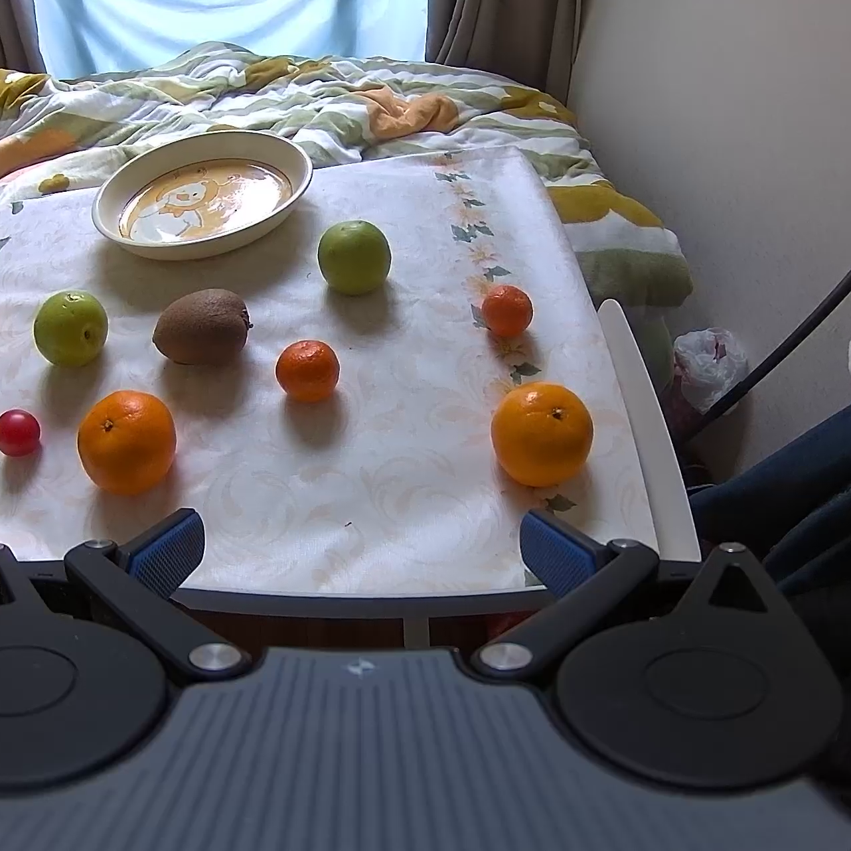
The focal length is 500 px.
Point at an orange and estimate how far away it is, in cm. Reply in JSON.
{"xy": [543, 433], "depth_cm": 24.0}
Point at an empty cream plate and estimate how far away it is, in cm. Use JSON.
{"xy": [203, 194], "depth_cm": 41.8}
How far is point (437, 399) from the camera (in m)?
0.302
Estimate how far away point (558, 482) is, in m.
0.252
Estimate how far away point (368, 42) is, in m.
1.310
